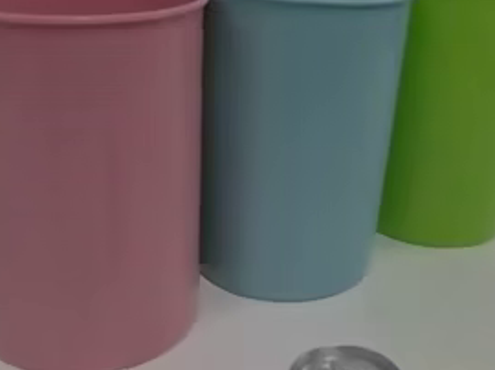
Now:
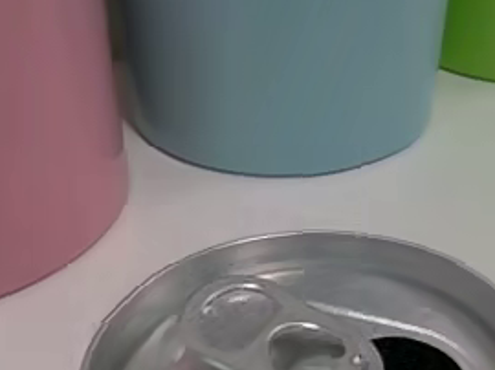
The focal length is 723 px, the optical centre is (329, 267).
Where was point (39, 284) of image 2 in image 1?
[156, 358]
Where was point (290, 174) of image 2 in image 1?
[288, 300]
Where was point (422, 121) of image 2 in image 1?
[366, 269]
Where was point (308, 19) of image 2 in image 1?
[303, 220]
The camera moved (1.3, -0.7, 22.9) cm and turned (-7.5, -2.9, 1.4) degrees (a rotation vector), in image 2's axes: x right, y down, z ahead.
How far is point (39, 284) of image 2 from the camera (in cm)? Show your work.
In image 1: (156, 358)
Lens distortion: small
Corrected for the turn = (156, 358) rotated by (7.5, 2.9, -1.4) degrees = (197, 266)
Shift in x = 197 - 39 = 158 px
Pixels from centre = 197 - 329 = -132 px
Depth = (focal length * move right - pixels from centre * move ahead) / shift = (723 * 1.3 - (-132) * 22.9) / 158 = (939.9 - (-3022.8)) / 158 = 3962.7 / 158 = 25.1 cm
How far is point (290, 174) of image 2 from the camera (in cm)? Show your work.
In image 1: (288, 300)
Lens distortion: small
Corrected for the turn = (288, 300) rotated by (7.5, 2.9, -1.4) degrees = (324, 206)
Shift in x = 324 - 290 = 34 px
Pixels from centre = 324 - 329 = -5 px
Depth = (focal length * move right - pixels from centre * move ahead) / shift = (723 * 1.3 - (-5) * 22.9) / 34 = (939.9 - (-114.5)) / 34 = 1054.4 / 34 = 31.0 cm
